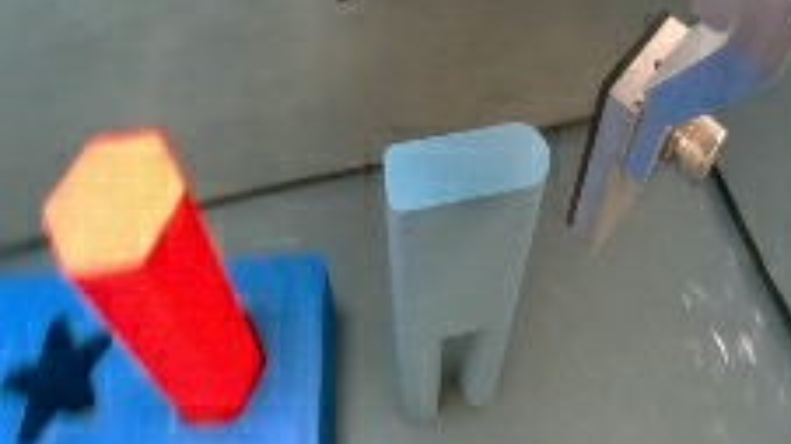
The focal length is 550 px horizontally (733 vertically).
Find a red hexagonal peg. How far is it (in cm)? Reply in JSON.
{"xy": [124, 225], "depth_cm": 15.8}
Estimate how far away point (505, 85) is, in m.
0.355
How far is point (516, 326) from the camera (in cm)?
31.0
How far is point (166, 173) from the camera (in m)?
0.167
